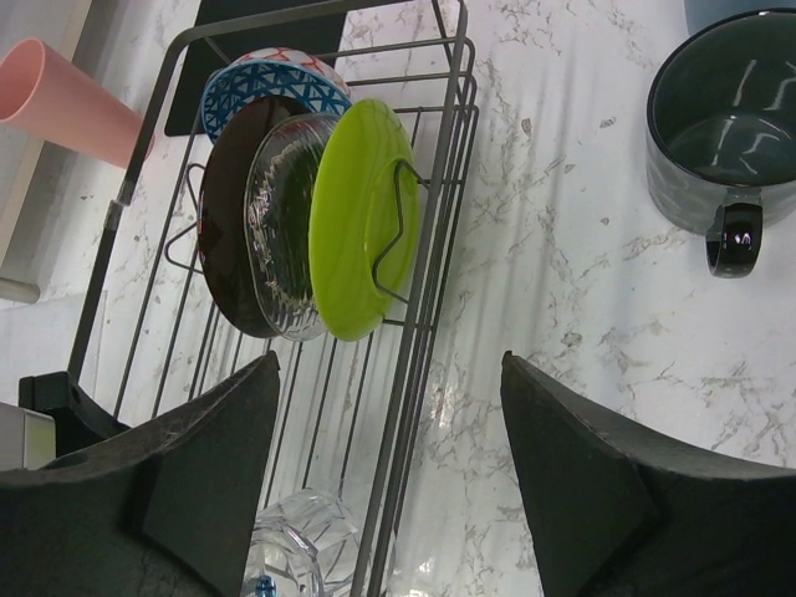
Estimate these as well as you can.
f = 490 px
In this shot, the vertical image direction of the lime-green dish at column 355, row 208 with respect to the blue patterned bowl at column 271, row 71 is down.
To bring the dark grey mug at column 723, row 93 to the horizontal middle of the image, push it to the left.
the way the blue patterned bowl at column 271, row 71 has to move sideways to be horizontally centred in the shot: right.
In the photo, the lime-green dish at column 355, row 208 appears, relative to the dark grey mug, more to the left.
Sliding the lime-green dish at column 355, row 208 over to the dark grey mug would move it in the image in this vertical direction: up.
